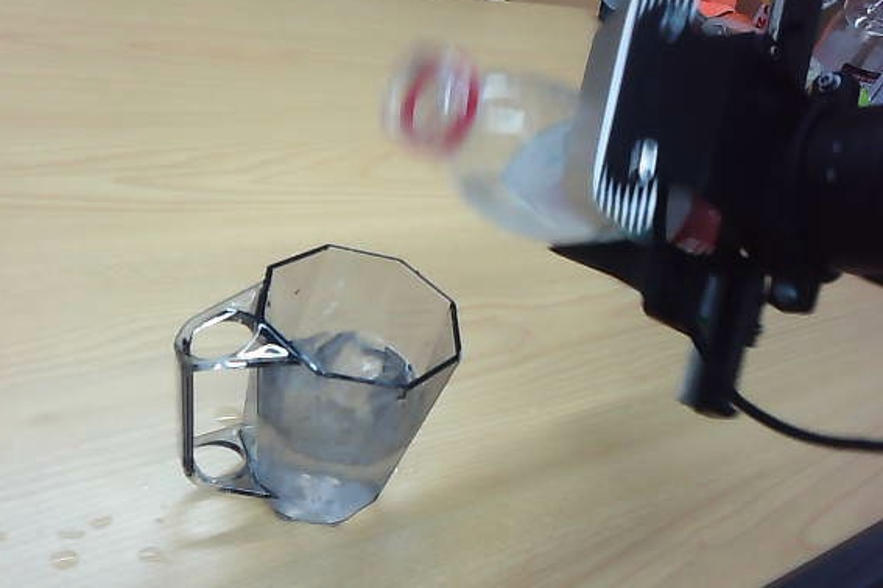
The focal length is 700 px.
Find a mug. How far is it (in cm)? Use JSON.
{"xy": [351, 353], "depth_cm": 32.7}
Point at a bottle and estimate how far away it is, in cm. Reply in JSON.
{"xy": [497, 125], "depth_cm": 26.3}
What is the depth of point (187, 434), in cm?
27.6
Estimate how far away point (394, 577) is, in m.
0.314
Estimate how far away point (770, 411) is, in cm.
48.3
